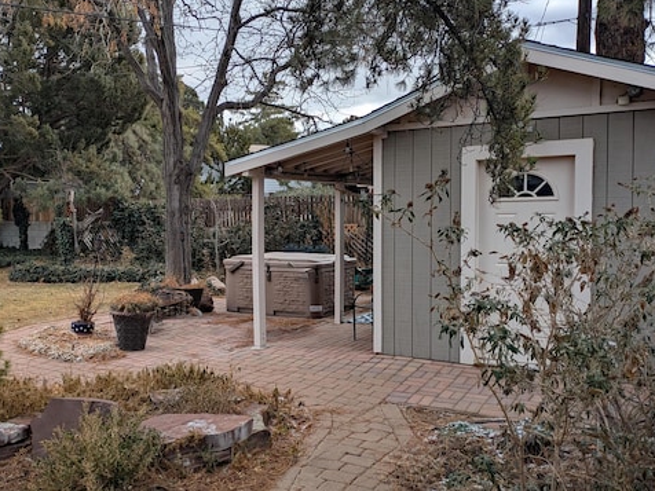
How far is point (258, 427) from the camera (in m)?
3.699
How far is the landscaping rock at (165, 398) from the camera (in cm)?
413.7
